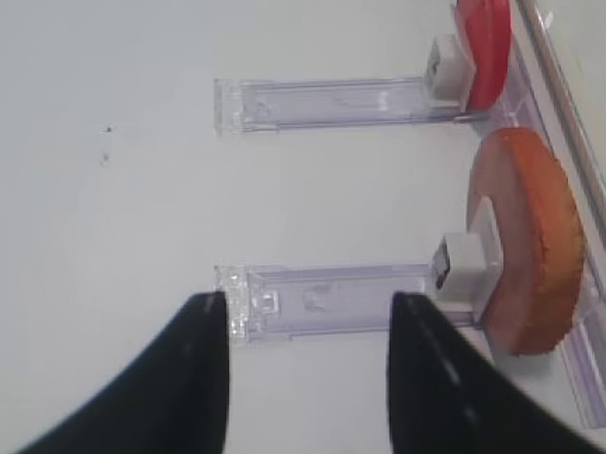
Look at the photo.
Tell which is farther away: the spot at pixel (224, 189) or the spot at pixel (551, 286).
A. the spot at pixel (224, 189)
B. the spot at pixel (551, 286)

A.

